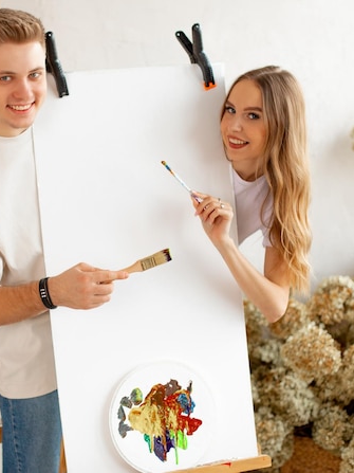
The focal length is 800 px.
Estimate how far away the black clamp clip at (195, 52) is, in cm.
171.6
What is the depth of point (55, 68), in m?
1.647
